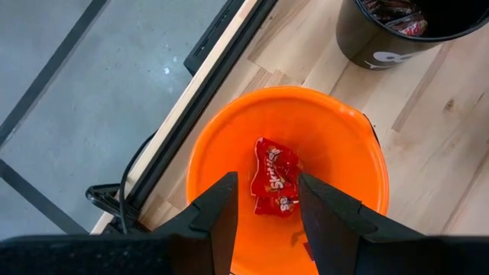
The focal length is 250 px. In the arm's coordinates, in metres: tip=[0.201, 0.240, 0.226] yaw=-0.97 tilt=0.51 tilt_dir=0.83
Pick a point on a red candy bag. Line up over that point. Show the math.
Red candy bag: pixel (273, 183)
Where the gripper would land: (276, 178)
Error right in the picture ≈ -0.003 m
Error up in the picture ≈ -0.006 m
Picture right, in the arm's axes = (cos(yaw), sin(yaw)) = (cos(-0.97), sin(-0.97)) = (0.565, -0.825)
Picture up, in the arm's axes = (-sin(yaw), cos(yaw)) = (0.825, 0.565)
Move = error right × picture right + error up × picture up = -0.003 × (0.565, -0.825) + (-0.006) × (0.825, 0.565) = (-0.007, -0.001) m
Target = tip + move = (0.201, 0.240) + (-0.007, -0.001) = (0.194, 0.239) m
Length of the move = √((-0.007)² + (-0.001)²) = 0.007 m
Lined up before moving (within 0.02 m)? 0.007 < 0.02, so yes
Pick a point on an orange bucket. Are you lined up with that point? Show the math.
Orange bucket: pixel (294, 115)
Where the gripper would land: (276, 178)
Error right in the picture ≈ 0.020 m
Error up in the picture ≈ 0.061 m
Picture right, in the arm's axes = (cos(yaw), sin(yaw)) = (cos(-0.97), sin(-0.97)) = (0.565, -0.825)
Picture up, in the arm's axes = (-sin(yaw), cos(yaw)) = (0.825, 0.565)
Move = error right × picture right + error up × picture up = 0.020 × (0.565, -0.825) + 0.061 × (0.825, 0.565) = (0.062, 0.018) m
Target = tip + move = (0.201, 0.240) + (0.062, 0.018) = (0.263, 0.258) m
Length of the move = √(0.062² + 0.018²) = 0.065 m
Lined up (within 0.02 m)? 0.065 ≥ 0.02, so no
